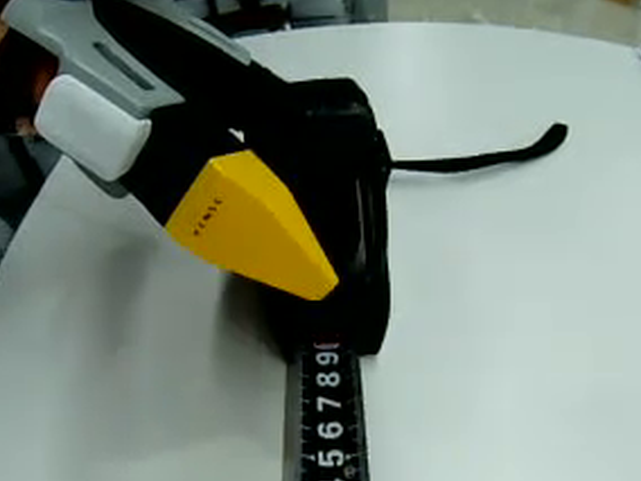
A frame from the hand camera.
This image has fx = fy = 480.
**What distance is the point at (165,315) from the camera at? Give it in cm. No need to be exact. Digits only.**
20

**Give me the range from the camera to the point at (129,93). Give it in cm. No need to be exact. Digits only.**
12

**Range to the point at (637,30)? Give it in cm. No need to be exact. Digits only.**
256

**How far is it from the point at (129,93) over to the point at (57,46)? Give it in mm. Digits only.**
30

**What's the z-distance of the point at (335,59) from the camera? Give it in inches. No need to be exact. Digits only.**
15

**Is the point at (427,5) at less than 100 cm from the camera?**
No

